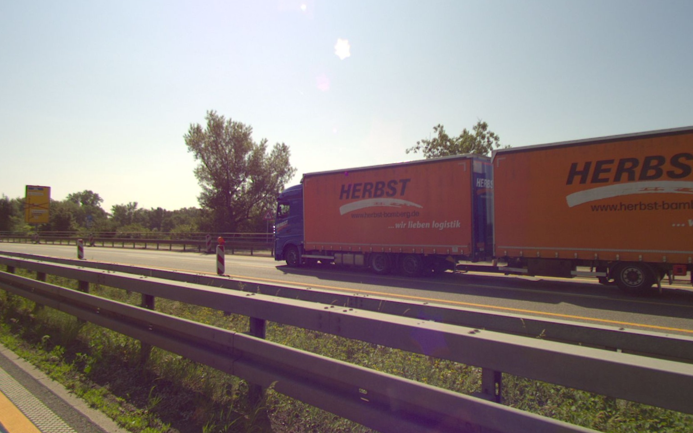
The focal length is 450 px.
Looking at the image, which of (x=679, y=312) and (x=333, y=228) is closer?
(x=679, y=312)

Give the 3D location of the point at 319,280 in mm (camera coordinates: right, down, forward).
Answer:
(-991, 2255, 16373)

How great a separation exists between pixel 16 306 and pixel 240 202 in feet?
112

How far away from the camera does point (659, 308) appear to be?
10.1m

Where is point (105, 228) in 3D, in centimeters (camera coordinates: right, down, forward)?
(-2944, 145, 5533)

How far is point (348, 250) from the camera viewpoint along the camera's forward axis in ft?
57.7

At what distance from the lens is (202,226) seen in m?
40.9

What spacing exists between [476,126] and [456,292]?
55.1 feet

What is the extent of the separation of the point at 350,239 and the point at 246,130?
982 inches

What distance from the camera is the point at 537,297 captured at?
11713 mm

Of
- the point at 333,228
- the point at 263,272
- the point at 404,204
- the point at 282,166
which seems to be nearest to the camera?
the point at 404,204

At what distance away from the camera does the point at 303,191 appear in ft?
64.4

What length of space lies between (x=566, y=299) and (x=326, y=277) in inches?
336

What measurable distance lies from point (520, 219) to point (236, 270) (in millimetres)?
12460

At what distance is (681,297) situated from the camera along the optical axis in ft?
35.3

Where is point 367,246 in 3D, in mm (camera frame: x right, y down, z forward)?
(816, 1116, 16949)

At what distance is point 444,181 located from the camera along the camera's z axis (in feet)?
48.5

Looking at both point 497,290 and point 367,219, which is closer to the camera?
point 497,290

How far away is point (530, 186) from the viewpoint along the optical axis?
1460 cm

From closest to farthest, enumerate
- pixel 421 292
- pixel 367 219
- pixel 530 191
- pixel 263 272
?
pixel 421 292 < pixel 530 191 < pixel 367 219 < pixel 263 272

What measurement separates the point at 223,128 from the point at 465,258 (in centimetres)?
3008

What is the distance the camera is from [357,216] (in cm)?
1727
